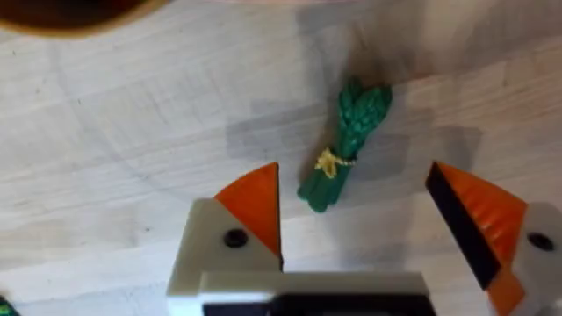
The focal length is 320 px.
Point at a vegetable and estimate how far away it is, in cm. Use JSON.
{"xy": [347, 145], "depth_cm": 21.2}
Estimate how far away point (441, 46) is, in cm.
20.1
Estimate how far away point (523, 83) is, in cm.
20.9
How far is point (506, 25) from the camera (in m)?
0.193
